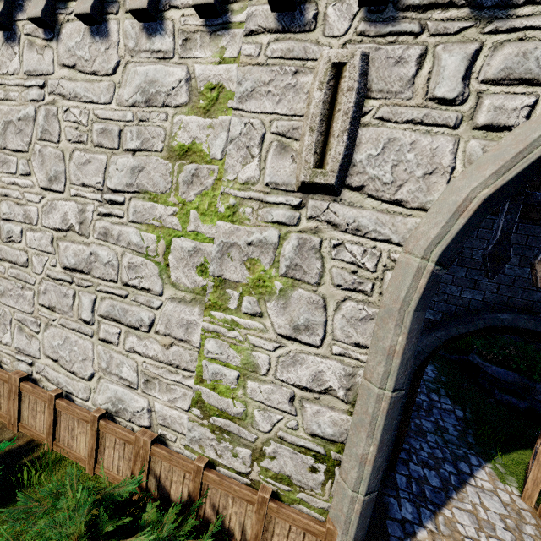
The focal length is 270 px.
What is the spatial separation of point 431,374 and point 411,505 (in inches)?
240

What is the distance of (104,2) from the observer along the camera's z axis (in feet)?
13.0

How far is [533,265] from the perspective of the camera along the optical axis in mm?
3197

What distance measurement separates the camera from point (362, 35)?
295 cm

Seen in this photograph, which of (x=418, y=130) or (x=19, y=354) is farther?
(x=19, y=354)

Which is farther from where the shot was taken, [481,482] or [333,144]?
[481,482]

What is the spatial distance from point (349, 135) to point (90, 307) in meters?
4.77

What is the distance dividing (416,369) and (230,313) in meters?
4.17

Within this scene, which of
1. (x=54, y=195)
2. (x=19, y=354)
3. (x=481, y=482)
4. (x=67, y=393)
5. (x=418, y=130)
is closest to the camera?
(x=418, y=130)

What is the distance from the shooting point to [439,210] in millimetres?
2752

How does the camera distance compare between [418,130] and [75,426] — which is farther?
[75,426]

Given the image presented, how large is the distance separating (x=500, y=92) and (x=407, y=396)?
5282 millimetres

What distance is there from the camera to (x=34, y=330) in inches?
201

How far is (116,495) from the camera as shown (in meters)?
3.40

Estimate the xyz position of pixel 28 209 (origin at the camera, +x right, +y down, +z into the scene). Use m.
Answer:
(-4.35, -1.10, 4.86)

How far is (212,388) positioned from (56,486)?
2178mm

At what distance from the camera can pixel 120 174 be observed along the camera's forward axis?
13.6ft

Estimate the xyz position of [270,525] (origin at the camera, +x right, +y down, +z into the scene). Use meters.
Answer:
(-0.01, 3.49, 3.71)

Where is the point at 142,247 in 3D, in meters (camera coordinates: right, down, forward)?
(-1.97, -0.36, 4.16)

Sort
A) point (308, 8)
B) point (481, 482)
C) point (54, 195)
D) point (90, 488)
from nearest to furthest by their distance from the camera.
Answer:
point (308, 8) → point (90, 488) → point (54, 195) → point (481, 482)

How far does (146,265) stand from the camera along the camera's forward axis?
417 centimetres

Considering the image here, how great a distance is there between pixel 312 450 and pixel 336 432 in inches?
17.1

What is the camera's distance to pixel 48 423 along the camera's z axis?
191 inches
